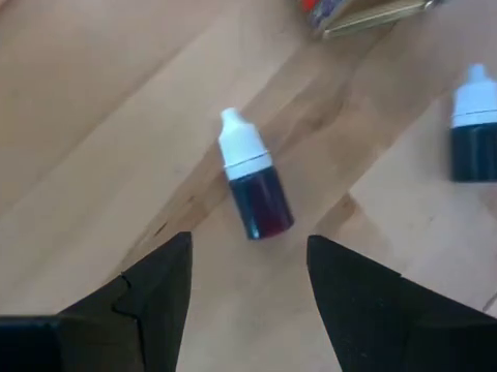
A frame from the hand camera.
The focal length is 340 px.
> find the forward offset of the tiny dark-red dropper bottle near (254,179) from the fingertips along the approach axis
0.018 meters
